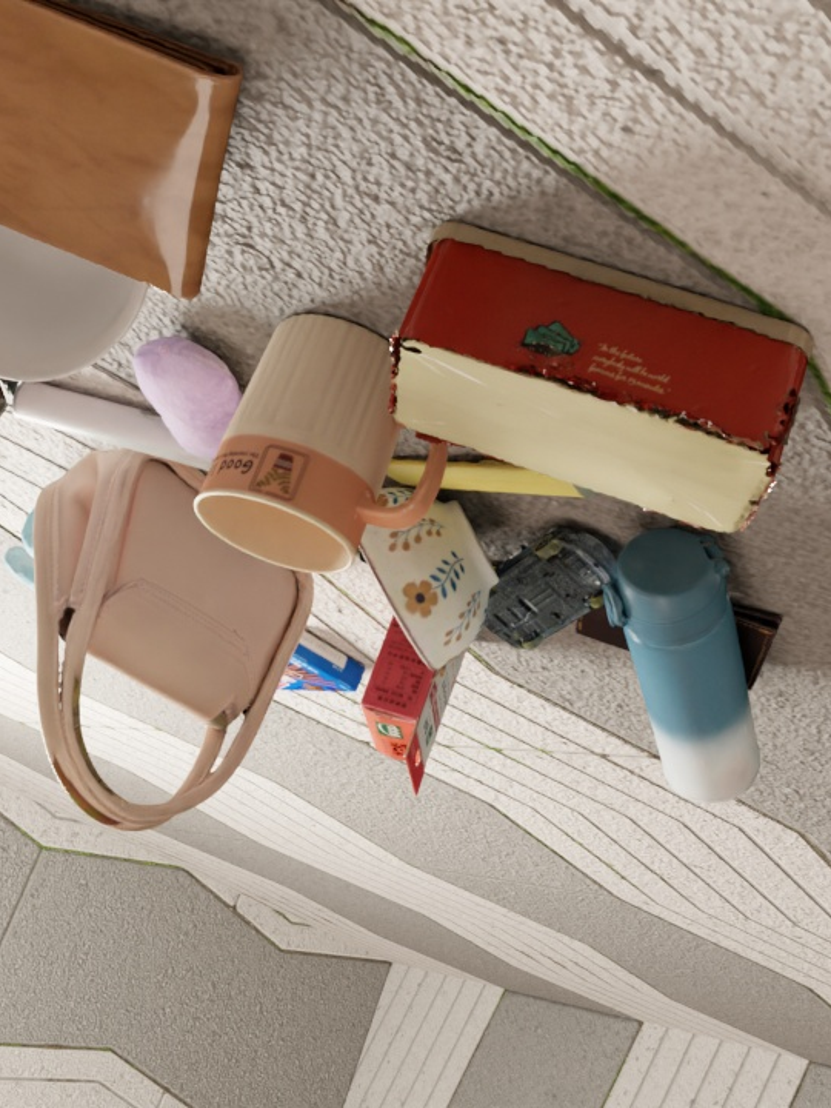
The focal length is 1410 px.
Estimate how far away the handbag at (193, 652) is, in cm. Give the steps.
Edges: (143, 454), (143, 830)
Physical size: about 24.6 cm
Size in pixels = 830 - 454 = 376 px
Distance from the camera = focal length * physical size / size in pixels = 1410 * 24.6 / 376 = 92.2 cm
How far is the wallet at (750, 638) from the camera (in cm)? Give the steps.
Edges: (581, 616), (762, 670)
Physical size: about 11.9 cm
Size in pixels = sqrt((762 - 581)^2 + (670 - 616)^2) = 189 px
Distance from the camera = focal length * physical size / size in pixels = 1410 * 11.9 / 189 = 88.8 cm
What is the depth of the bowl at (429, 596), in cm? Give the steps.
Edges: (369, 527), (443, 667)
Physical size: about 9.4 cm
Size in pixels = sqrt((443 - 369)^2 + (667 - 527)^2) = 158 px
Distance from the camera = focal length * physical size / size in pixels = 1410 * 9.4 / 158 = 83.9 cm
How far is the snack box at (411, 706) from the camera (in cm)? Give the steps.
Edges: (459, 655), (412, 792)
Physical size: about 10.3 cm
Size in pixels = sqrt((459 - 412)^2 + (792 - 655)^2) = 145 px
Distance from the camera = focal length * physical size / size in pixels = 1410 * 10.3 / 145 = 100.2 cm
